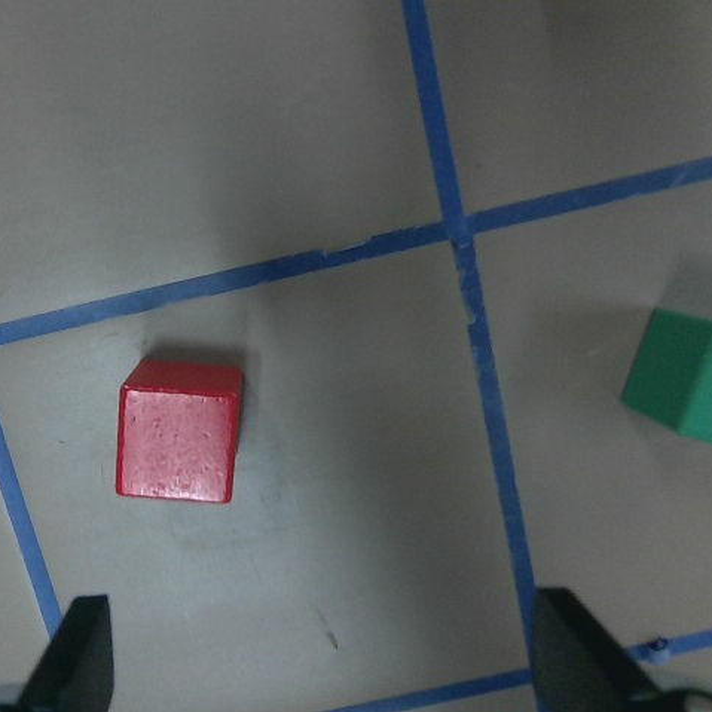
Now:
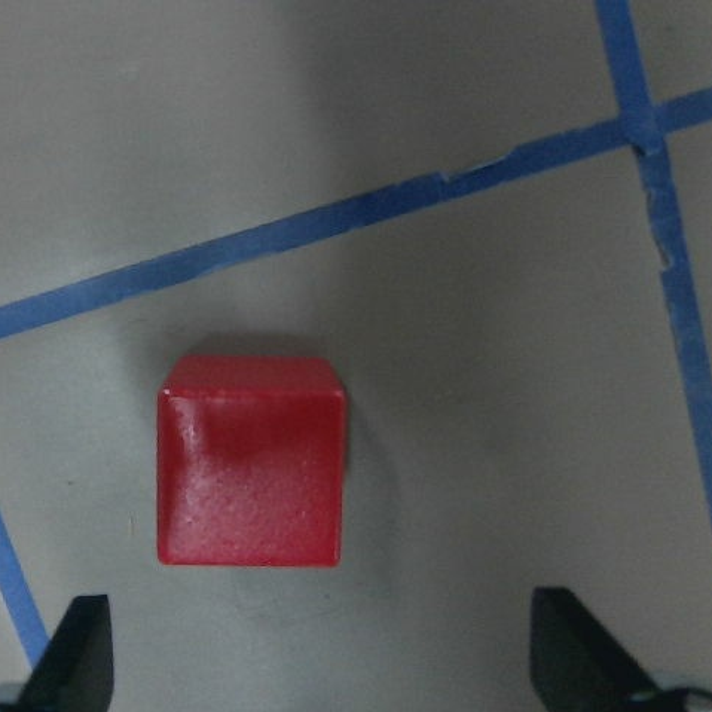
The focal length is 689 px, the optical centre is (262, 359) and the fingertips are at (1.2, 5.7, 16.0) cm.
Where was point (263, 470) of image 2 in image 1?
[185, 440]
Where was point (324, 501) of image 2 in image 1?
[223, 462]
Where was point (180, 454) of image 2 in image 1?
[133, 427]
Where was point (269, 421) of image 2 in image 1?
[190, 408]
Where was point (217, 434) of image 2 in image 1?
[157, 415]
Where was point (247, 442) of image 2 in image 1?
[176, 421]
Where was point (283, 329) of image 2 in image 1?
[212, 346]
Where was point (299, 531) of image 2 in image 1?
[206, 480]
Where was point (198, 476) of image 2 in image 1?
[144, 441]
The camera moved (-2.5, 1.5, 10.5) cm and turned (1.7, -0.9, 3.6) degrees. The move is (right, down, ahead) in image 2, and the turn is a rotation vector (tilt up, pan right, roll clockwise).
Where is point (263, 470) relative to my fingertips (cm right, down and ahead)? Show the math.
In image 1: (185, 440)
Lens distortion: small
Corrected for the turn = (185, 440) rotated by (-1.7, 0.9, -3.6) degrees = (202, 465)
Shift in x = 202 - 263 = -61 px
Pixels from centre = 202 - 262 = -60 px
Depth = (focal length · move right - pixels from centre · move ahead) / shift = (689 · (-2.5) - (-60) · 10.5) / (-61) = (-1722.5 - (-630)) / (-61) = -1092.5 / (-61) = 17.9 cm
Right of the camera = (x - centre x) · depth / focal length = (263 - 262) · 17.9 / 689 = 0.0 cm
Down from the camera = (y - centre y) · depth / focal length = (470 - 359) · 17.9 / 689 = 2.9 cm
From the fingertips = (right, down, depth) - fingertips = (0.0, 2.9, 17.9) - (1.2, 5.7, 16.0) = (-1.2, -2.8, 1.9) cm
If I closed now, would that point be between the fingertips? no
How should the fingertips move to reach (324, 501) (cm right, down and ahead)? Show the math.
In image 1: (223, 462)
Lens distortion: small
Corrected for the turn = (223, 462) rotated by (-1.7, 0.9, -3.6) degrees = (241, 485)
Shift in x = 241 - 324 = -83 px
Pixels from centre = 241 - 262 = -21 px
Depth = (focal length · move right - pixels from centre · move ahead) / shift = (689 · (-2.5) - (-21) · 10.5) / (-83) = (-1722.5 - (-220.5)) / (-83) = -1502 / (-83) = 18.1 cm
Right of the camera = (x - centre x) · depth / focal length = (324 - 262) · 18.1 / 689 = 1.6 cm
Down from the camera = (y - centre y) · depth / focal length = (501 - 359) · 18.1 / 689 = 3.7 cm
From the fingertips = (right, down, depth) - fingertips = (1.6, 3.7, 18.1) - (1.2, 5.7, 16.0) = (0.4, -2.0, 2.1) cm
If I closed now, would that point be between the fingertips? no
